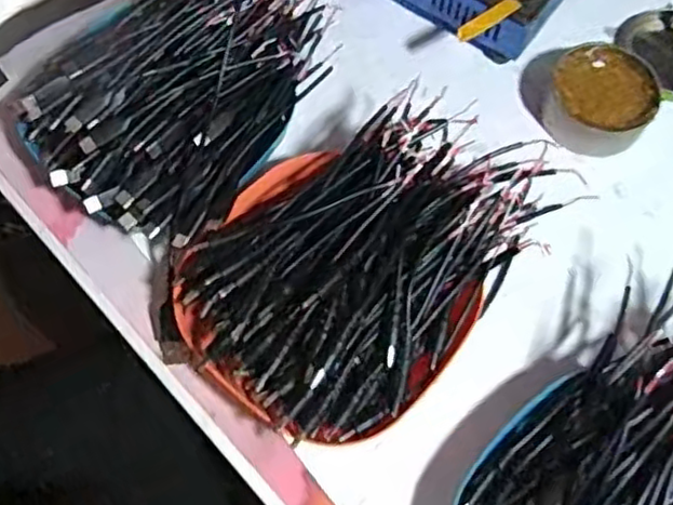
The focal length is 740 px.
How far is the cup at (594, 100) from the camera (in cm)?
44.6
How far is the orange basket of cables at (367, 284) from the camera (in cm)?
38.5
